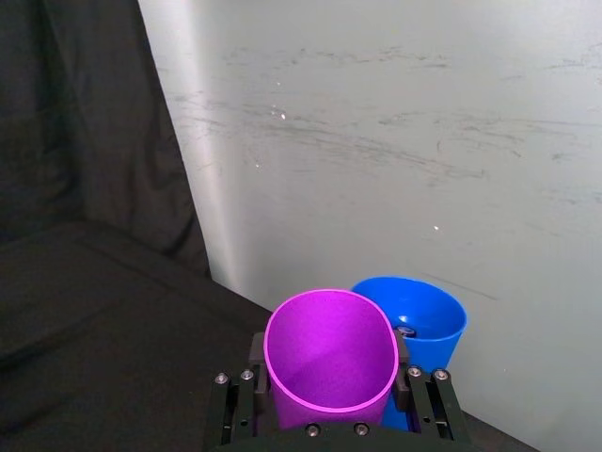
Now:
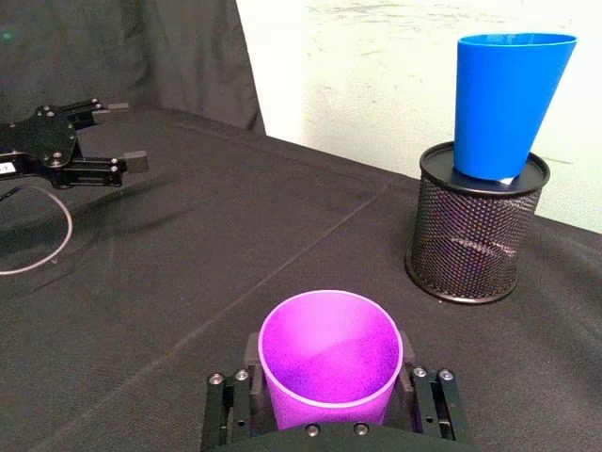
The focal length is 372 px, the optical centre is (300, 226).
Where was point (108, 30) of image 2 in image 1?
[25, 147]
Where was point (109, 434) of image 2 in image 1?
out of view
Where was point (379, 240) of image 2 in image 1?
out of view
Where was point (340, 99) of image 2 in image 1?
[277, 208]
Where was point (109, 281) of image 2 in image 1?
out of view
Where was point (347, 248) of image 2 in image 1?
out of view
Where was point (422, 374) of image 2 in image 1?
on the gripper
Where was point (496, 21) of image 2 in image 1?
[416, 160]
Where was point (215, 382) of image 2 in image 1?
on the gripper
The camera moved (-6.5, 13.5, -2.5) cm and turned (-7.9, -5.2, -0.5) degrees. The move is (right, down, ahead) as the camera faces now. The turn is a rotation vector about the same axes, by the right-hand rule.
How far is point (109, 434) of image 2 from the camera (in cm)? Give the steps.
Same point in image 1: out of view, so can't triangulate
Estimated depth ≈ 21.5 cm
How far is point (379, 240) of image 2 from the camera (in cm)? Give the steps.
Same point in image 1: out of view, so can't triangulate
Estimated depth ≈ 35.5 cm
